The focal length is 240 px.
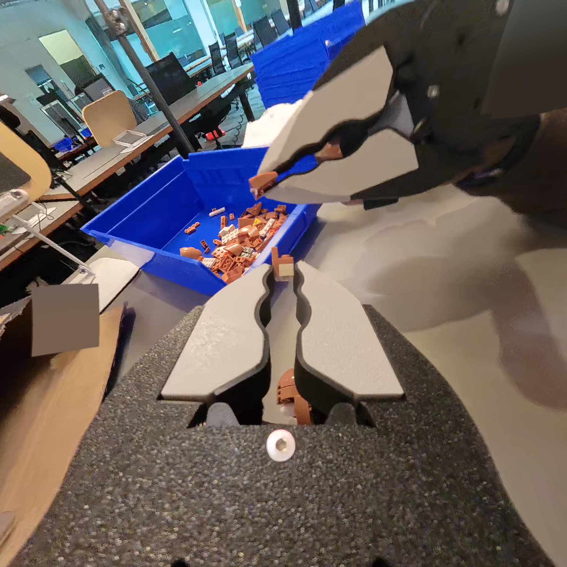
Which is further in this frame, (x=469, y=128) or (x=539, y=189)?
(x=539, y=189)

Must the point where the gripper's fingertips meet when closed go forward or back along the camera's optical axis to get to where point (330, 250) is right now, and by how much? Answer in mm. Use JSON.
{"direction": "forward", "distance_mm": 165}

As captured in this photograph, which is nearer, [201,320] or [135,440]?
[135,440]

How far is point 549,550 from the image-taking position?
0.123 m

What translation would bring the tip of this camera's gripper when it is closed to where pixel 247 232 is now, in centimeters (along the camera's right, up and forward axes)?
(-5.2, 6.7, 21.2)

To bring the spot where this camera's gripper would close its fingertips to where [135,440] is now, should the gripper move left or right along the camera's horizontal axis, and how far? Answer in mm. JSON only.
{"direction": "left", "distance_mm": 33}

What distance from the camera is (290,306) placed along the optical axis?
0.893 feet

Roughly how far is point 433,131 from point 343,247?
0.593 feet

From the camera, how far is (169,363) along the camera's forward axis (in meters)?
0.071

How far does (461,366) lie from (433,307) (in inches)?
2.19

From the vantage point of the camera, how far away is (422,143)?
0.136 metres

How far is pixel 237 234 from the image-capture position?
353 mm

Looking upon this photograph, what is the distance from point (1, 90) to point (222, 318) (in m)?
7.942

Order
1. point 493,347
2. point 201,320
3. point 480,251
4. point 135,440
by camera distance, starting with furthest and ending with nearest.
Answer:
point 480,251 → point 493,347 → point 201,320 → point 135,440

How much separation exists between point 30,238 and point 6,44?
664.5 centimetres

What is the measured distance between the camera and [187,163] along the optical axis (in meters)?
0.437

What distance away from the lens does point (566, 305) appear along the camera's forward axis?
189 millimetres

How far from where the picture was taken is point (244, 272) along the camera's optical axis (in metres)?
0.323

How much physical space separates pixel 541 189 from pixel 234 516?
11.24 inches

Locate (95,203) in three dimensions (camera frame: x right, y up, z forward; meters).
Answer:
(-2.723, 1.159, 3.451)

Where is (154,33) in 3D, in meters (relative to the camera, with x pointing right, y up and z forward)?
(-2.690, 5.235, 4.976)

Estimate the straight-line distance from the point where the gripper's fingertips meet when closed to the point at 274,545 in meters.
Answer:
0.118

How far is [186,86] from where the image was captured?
2.675 metres

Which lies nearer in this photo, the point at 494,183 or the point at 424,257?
the point at 494,183

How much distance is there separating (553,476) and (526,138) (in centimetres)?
21.3

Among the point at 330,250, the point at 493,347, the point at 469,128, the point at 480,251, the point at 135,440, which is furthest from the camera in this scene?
the point at 330,250

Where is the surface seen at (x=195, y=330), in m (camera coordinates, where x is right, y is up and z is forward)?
(-0.031, -0.016, 0.083)
